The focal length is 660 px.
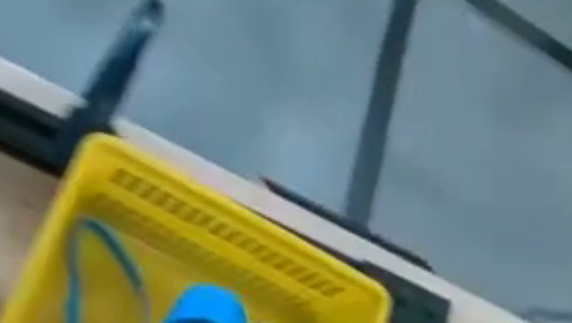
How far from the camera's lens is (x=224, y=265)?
313 millimetres

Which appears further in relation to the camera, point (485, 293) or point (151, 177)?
point (485, 293)

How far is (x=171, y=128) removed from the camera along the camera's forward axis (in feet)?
4.402

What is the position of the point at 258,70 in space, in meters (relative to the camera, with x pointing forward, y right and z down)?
(1.510, -0.069, -0.200)

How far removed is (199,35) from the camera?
4.784 feet

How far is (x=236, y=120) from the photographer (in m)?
1.431

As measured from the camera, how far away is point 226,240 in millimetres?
297

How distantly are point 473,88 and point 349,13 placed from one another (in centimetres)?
40.7

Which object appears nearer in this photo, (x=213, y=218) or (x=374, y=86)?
(x=213, y=218)

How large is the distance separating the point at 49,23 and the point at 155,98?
0.253 metres

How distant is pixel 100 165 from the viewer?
0.867 ft

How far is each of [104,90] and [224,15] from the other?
1262 millimetres

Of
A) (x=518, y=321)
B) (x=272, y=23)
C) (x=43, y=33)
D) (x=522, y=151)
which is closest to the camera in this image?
(x=518, y=321)

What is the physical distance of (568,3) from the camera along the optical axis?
223.7 centimetres

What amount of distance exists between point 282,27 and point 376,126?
321 millimetres

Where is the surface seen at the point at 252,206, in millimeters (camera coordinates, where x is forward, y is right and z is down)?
(344, -19, 24)

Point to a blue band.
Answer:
[205, 311]

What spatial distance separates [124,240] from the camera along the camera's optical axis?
30.1 cm
